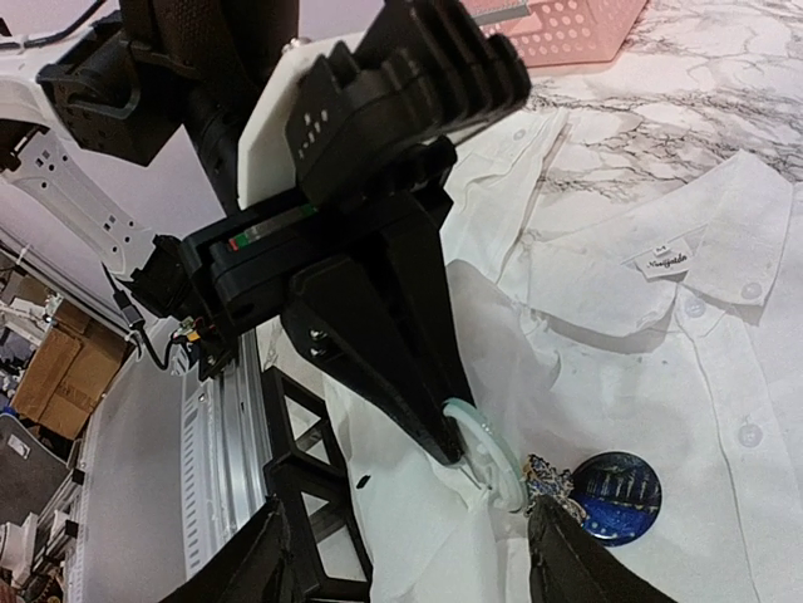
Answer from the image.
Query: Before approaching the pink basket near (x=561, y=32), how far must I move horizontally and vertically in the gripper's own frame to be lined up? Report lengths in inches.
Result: Right 6.0 inches, up 7.1 inches
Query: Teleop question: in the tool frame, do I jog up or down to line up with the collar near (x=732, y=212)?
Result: Up
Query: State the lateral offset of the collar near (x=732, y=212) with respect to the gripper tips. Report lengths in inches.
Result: Right 7.1 inches
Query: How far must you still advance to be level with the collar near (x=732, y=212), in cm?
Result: 12.5 centimetres
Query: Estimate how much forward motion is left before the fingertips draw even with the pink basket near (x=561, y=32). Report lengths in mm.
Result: 353 millimetres
